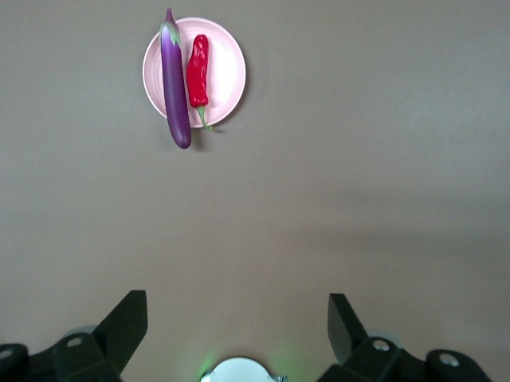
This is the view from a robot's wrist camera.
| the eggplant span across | 37 mm |
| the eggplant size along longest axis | 233 mm |
